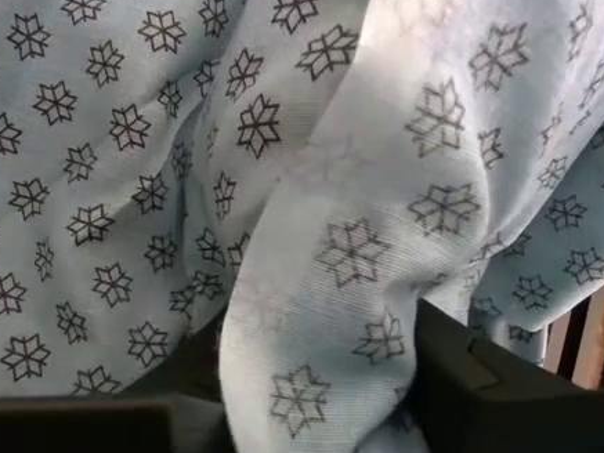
the surface at (369, 289) distance from lens	7 cm
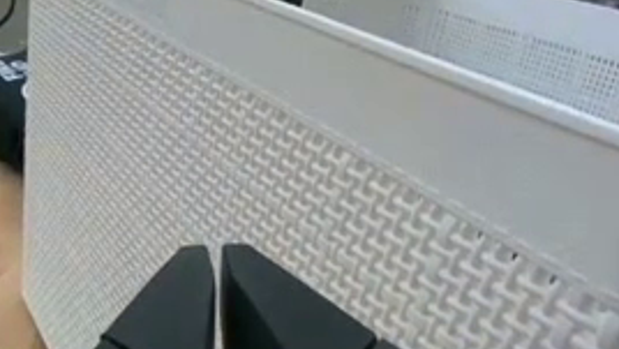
the surface at (75, 255) distance from lens	31 cm
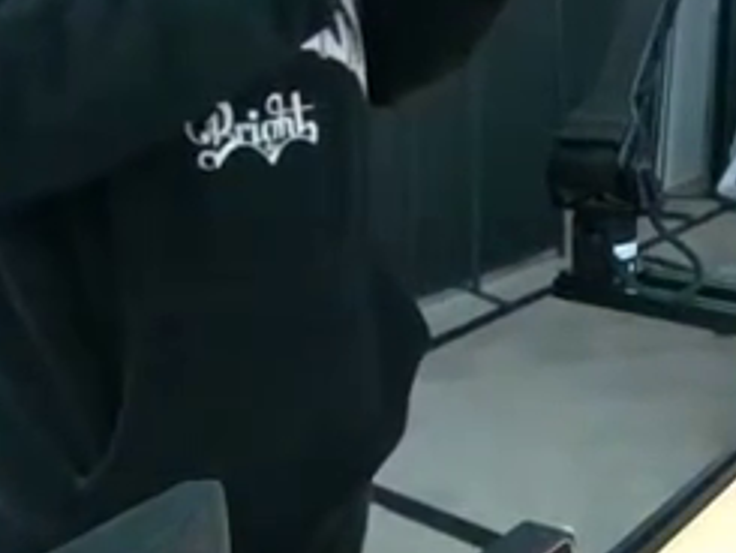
the surface at (10, 25) distance from lens	47 cm
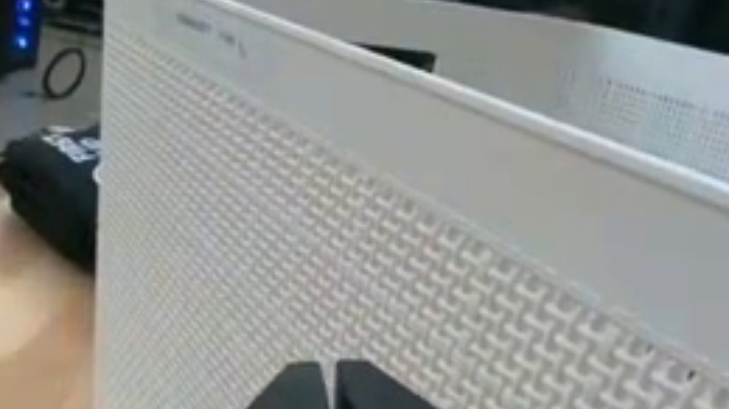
the surface at (503, 180) distance from lens	16 cm
